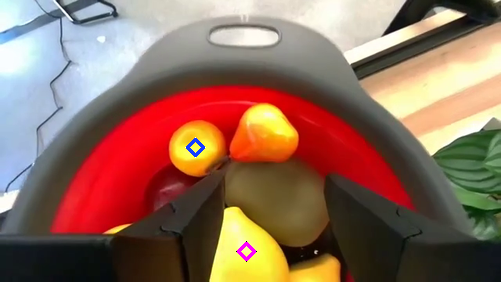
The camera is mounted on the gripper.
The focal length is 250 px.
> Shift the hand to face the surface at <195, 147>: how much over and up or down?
4.0 centimeters left and 0.8 centimeters up.
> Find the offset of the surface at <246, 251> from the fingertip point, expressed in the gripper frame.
1.3 centimeters left, 3.2 centimeters down and 0.3 centimeters back.
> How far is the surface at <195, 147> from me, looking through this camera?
13.3 centimeters.
